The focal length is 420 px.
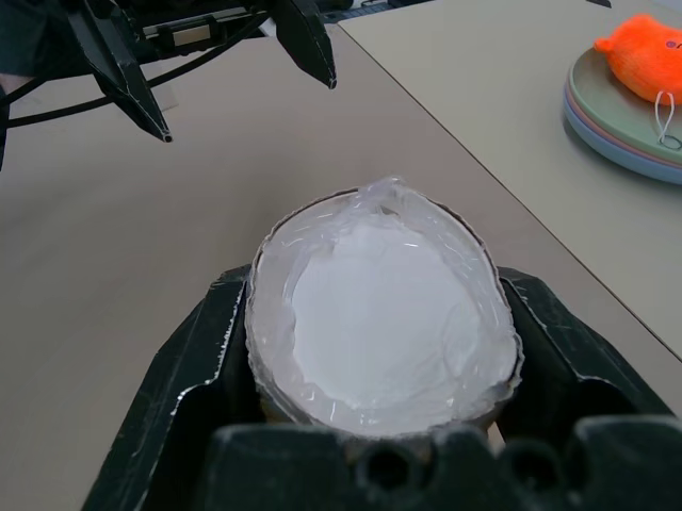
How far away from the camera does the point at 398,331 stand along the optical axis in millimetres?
75

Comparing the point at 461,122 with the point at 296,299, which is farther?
the point at 461,122

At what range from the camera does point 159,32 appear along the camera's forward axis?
18.2 centimetres

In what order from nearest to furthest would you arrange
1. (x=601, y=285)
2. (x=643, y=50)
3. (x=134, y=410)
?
(x=134, y=410) → (x=601, y=285) → (x=643, y=50)

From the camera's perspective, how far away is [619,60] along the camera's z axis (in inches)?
14.70

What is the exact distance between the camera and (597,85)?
38.6 cm

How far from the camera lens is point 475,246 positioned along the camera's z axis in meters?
0.080

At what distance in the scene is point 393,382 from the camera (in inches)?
2.77

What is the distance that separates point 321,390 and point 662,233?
0.339 meters

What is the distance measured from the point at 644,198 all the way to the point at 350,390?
1.175 ft

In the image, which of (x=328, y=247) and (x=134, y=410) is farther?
(x=328, y=247)

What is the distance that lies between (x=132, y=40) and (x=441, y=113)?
1.053 feet

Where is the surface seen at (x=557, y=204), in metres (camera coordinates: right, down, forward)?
(0.171, -0.038, 0.331)

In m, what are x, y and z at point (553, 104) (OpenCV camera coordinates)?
(0.213, -0.148, 0.418)

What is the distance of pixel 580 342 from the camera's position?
0.064 metres

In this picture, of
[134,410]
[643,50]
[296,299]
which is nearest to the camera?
[134,410]

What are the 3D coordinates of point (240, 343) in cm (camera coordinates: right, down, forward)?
(-1.6, 1.4, 6.8)

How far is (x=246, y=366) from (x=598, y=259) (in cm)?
30.1

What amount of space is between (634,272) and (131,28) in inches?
12.84

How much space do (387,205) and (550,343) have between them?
41mm

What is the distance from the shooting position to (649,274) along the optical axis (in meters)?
0.286

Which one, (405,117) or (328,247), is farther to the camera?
(405,117)

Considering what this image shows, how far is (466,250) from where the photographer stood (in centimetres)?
8.0
